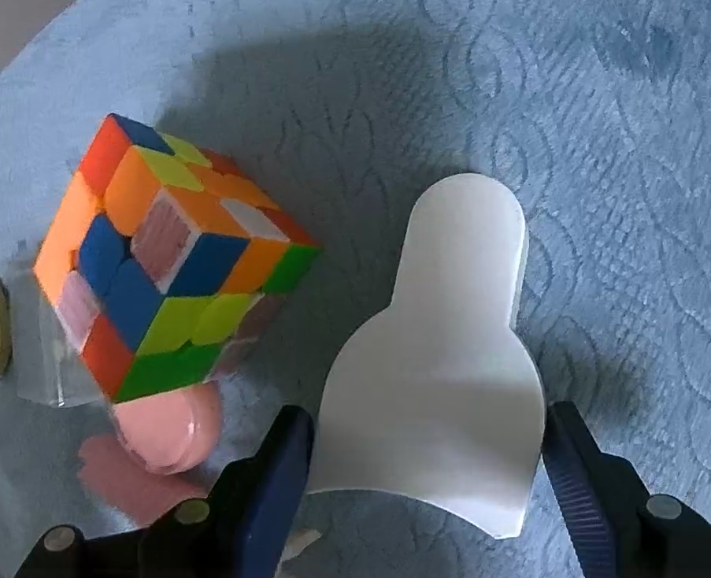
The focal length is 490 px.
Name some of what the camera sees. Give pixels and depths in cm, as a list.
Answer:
- cube [170,275]: 9.9 cm

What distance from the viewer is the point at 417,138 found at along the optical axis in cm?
13.1

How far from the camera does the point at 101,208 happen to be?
0.360ft

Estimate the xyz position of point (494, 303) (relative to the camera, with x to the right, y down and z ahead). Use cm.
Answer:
(2.9, 0.3, 10.0)

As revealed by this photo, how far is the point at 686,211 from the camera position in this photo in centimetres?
10.2

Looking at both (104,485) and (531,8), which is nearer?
(531,8)

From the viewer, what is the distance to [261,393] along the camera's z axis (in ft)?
0.49

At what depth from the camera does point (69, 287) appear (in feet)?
0.38

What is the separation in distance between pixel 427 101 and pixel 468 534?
0.408 feet

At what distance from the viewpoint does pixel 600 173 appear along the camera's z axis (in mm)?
111

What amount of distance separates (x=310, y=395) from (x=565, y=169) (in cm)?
9.7

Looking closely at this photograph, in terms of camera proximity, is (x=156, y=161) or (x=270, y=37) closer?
(x=156, y=161)

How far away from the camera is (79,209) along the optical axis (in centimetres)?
11.4

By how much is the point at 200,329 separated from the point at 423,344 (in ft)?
0.19

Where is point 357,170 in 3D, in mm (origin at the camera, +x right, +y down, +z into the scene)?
(0, -34, 138)

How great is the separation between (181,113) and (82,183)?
6.5 centimetres

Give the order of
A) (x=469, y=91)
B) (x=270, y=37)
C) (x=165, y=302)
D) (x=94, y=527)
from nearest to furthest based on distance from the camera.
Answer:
1. (x=165, y=302)
2. (x=469, y=91)
3. (x=270, y=37)
4. (x=94, y=527)

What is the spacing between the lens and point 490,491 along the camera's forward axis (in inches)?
3.85
